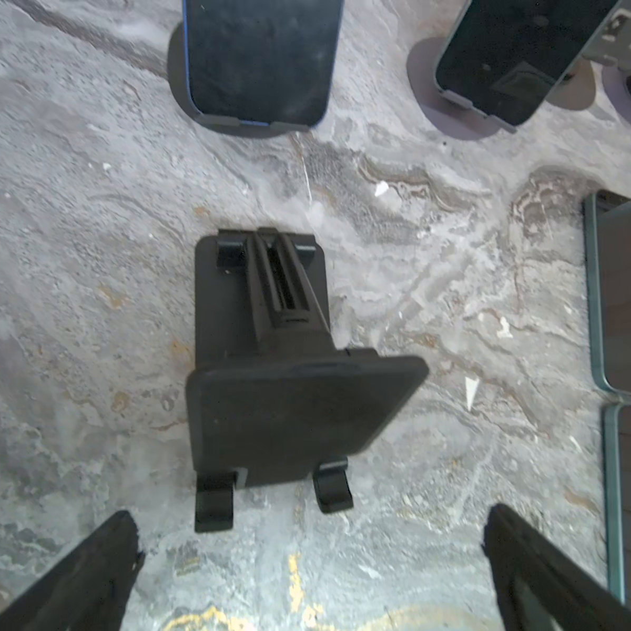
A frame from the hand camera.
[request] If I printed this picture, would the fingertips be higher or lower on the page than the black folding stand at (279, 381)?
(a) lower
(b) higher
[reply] a
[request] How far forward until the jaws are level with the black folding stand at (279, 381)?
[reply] 0.008 m
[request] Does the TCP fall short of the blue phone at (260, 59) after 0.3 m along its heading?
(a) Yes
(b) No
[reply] b
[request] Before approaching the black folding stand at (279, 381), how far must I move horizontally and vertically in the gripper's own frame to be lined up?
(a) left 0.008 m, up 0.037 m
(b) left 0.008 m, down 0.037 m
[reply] a
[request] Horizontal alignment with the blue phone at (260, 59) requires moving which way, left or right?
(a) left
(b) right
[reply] a
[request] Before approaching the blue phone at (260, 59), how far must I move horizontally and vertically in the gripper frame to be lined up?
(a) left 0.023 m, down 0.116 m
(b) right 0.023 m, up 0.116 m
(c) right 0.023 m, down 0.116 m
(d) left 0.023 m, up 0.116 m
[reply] d
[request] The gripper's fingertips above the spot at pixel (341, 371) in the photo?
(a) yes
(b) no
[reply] b
